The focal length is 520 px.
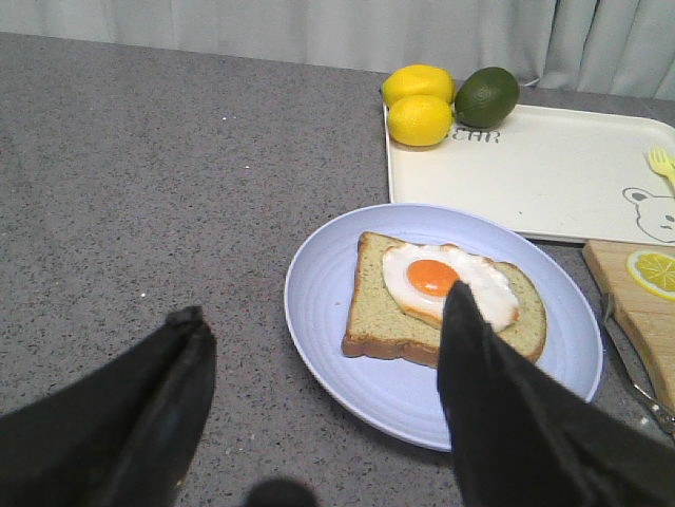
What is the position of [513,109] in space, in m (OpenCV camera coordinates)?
(0.212, -0.146, 0.631)

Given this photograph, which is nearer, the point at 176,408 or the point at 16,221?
the point at 176,408

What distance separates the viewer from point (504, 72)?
0.618m

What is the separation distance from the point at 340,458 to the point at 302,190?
27.0 cm

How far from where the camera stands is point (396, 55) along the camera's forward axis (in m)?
0.746

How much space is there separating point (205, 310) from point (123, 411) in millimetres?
318

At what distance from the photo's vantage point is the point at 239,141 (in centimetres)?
57.3

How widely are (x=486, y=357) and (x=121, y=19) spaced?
2.521ft

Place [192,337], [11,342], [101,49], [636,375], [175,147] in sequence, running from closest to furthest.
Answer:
[192,337], [11,342], [636,375], [175,147], [101,49]

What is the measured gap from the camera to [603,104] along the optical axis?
0.744 meters

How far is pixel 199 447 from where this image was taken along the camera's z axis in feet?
0.997

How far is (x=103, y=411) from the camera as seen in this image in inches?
2.80

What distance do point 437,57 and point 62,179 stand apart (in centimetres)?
51.7

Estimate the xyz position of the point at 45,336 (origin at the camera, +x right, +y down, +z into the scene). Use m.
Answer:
(-0.198, 0.072, 0.353)

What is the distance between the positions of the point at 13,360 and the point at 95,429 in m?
0.328

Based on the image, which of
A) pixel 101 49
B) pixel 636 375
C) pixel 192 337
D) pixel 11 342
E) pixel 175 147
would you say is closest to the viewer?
pixel 192 337

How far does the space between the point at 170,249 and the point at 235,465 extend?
7.61 inches

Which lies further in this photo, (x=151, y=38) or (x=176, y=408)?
(x=151, y=38)

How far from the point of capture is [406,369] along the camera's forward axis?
0.358 m

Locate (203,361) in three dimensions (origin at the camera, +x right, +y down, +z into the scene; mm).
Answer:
(-26, 26, 101)

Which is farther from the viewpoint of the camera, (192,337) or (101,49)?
(101,49)

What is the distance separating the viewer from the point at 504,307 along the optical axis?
0.367m

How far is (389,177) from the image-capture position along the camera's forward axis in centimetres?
51.7
